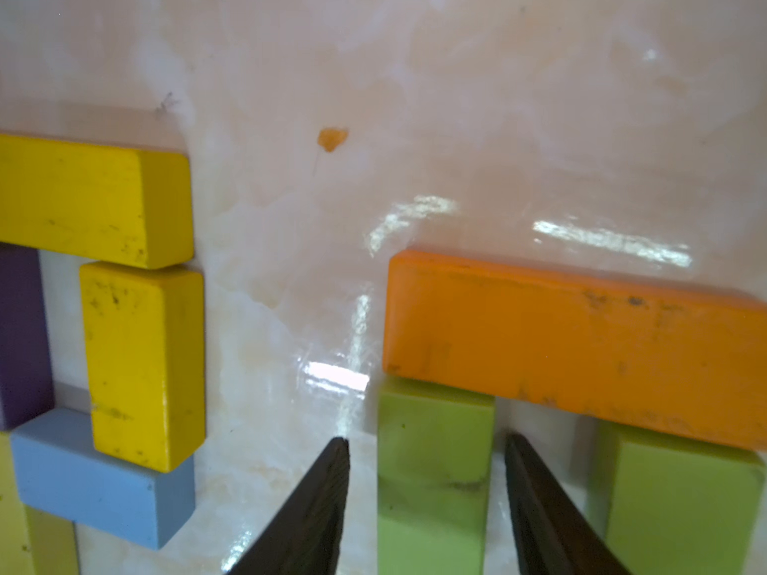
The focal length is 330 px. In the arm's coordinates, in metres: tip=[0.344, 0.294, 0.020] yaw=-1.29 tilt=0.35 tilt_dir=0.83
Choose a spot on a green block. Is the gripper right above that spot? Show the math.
Green block: pixel (436, 422)
Going straight down, the gripper lands at: (422, 461)
Gap right in the image ≈ 0.004 m
Gap up in the image ≈ 0.015 m
Image right, in the arm's axes = (cos(yaw), sin(yaw)) = (cos(-1.29), sin(-1.29)) = (0.277, -0.961)
Image up, in the arm's axes = (-sin(yaw), cos(yaw)) = (0.961, 0.277)
Move = gap right × image right + gap up × image up = 0.004 × (0.277, -0.961) + 0.015 × (0.961, 0.277) = (0.016, 0.000) m
Goal = tip + move = (0.344, 0.294) + (0.016, 0.000) = (0.360, 0.294) m
Distance to move = √(0.016² + 0.000²) = 0.016 m
Lined up (within 0.02 m)? 0.016 < 0.02, so yes
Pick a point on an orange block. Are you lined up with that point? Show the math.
Orange block: pixel (655, 356)
Going straight down, the gripper lands at: (422, 461)
Gap right in the image ≈ 0.053 m
Gap up in the image ≈ 0.037 m
Image right, in the arm's axes = (cos(yaw), sin(yaw)) = (cos(-1.29), sin(-1.29)) = (0.277, -0.961)
Image up, in the arm's axes = (-sin(yaw), cos(yaw)) = (0.961, 0.277)
Move = gap right × image right + gap up × image up = 0.053 × (0.277, -0.961) + 0.037 × (0.961, 0.277) = (0.050, -0.041) m
Goal = tip + move = (0.344, 0.294) + (0.050, -0.041) = (0.394, 0.253) m
Distance to move = √(0.050² + (-0.041)²) = 0.065 m
Lined up (within 0.02 m)? 0.065 ≥ 0.02, so no
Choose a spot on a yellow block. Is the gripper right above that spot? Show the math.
Yellow block: pixel (101, 203)
Going straight down, the gripper lands at: (422, 461)
Gap right in the image ≈ -0.089 m
Gap up in the image ≈ 0.067 m
Image right, in the arm's axes = (cos(yaw), sin(yaw)) = (cos(-1.29), sin(-1.29)) = (0.277, -0.961)
Image up, in the arm's axes = (-sin(yaw), cos(yaw)) = (0.961, 0.277)
Move = gap right × image right + gap up × image up = -0.089 × (0.277, -0.961) + 0.067 × (0.961, 0.277) = (0.040, 0.104) m
Goal = tip + move = (0.344, 0.294) + (0.040, 0.104) = (0.384, 0.398) m
Distance to move = √(0.040² + 0.104²) = 0.111 m
Lined up (within 0.02 m)? 0.111 ≥ 0.02, so no
